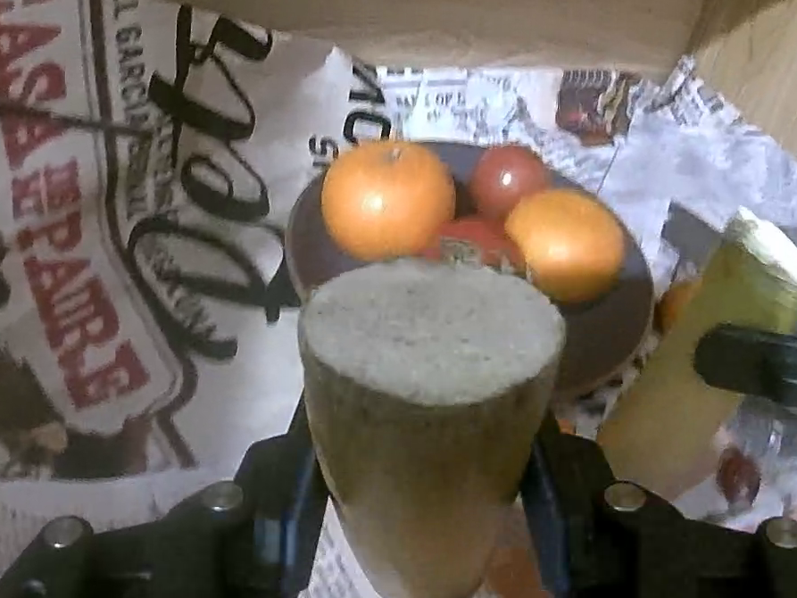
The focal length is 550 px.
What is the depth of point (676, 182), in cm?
41.6
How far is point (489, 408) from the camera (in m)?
0.06
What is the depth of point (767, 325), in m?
0.13
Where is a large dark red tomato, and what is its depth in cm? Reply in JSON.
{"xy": [507, 174], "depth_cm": 29.9}
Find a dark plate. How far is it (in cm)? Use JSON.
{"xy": [606, 327], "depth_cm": 26.3}
